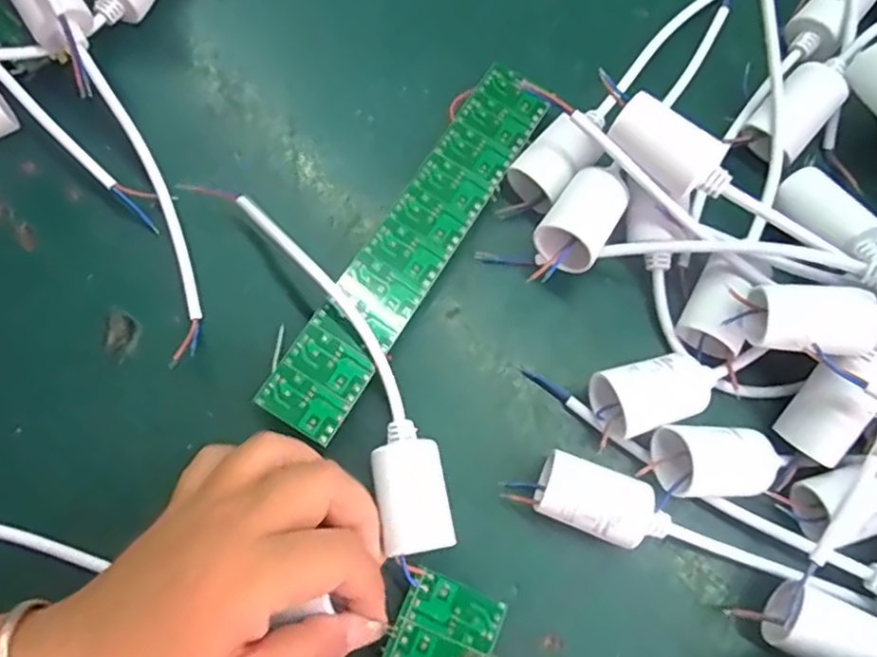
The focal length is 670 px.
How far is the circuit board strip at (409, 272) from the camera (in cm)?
30.6
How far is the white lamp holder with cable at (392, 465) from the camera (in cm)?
29.4
